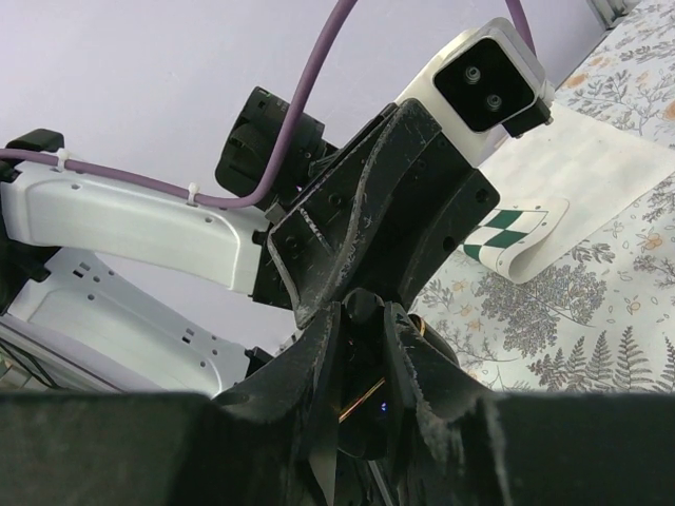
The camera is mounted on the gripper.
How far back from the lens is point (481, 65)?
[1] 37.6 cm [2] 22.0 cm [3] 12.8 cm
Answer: 2
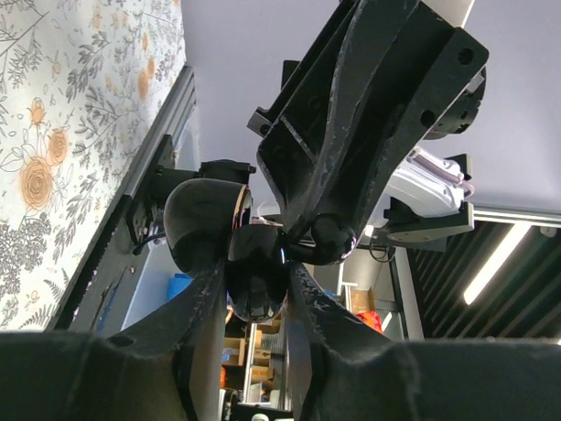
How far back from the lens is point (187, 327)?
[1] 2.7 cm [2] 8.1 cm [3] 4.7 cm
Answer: 2
